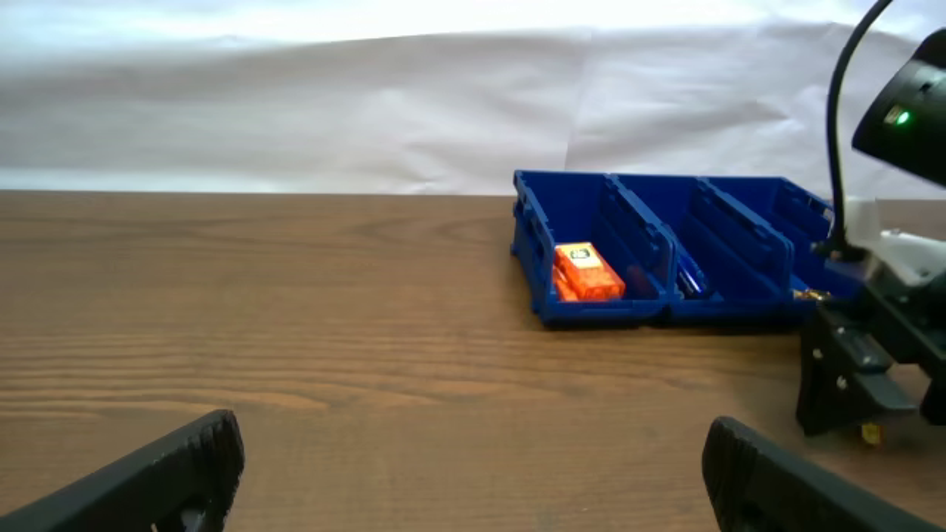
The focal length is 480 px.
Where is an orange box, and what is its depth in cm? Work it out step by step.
Pixel: (596, 282)
Edges: (563, 245), (608, 299)
Size in the image = √((608 − 563)² + (299 − 245)²) = 70 px
True size ≈ 6.0 cm
Depth = focal length × true size / size in the image = 480 × 6.0 / 70 = 41.1 cm
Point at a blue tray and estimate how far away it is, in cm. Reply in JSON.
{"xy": [744, 223], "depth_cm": 42.3}
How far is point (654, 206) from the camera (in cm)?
50.9
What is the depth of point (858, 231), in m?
0.30
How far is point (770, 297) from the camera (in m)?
0.39
